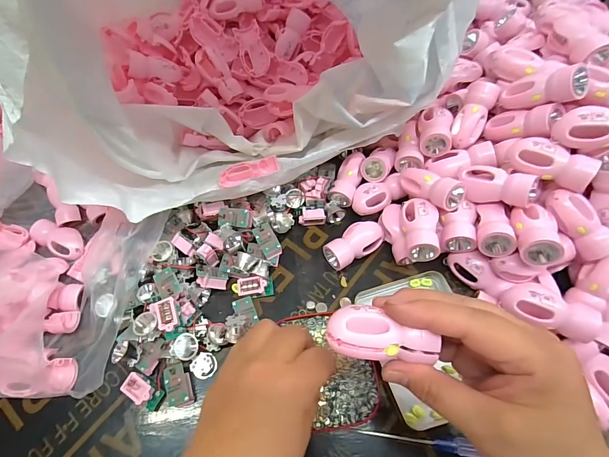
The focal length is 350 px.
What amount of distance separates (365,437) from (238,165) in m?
0.288

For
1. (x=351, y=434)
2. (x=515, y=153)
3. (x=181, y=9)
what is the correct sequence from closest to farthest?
(x=351, y=434), (x=515, y=153), (x=181, y=9)

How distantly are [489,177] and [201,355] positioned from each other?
0.319 m

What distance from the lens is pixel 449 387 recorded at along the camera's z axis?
0.690ft

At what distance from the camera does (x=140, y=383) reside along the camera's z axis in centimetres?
30.6

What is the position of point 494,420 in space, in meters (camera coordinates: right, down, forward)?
(0.099, 0.102, 0.194)

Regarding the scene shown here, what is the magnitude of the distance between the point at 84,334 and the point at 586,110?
1.661 feet

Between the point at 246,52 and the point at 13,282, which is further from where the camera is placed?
the point at 246,52

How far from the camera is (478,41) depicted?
445 millimetres

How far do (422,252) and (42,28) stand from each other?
335 millimetres

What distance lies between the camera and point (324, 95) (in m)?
0.357

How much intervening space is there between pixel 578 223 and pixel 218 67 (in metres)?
0.391

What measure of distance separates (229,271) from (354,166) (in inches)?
7.30

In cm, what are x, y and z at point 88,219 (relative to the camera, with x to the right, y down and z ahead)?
(-25.4, -1.1, 38.1)

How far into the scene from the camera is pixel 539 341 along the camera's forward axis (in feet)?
0.642

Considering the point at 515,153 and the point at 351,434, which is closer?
the point at 351,434

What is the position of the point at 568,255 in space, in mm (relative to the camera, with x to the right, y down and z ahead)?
(242, 25, 347)

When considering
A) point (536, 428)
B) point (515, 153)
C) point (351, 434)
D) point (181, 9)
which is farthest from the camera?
point (181, 9)

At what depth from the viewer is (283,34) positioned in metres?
0.425

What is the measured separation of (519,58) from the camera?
371 millimetres

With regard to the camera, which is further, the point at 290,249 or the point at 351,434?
the point at 290,249

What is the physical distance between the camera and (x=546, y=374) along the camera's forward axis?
18.9 cm

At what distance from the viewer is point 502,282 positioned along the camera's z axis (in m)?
0.349
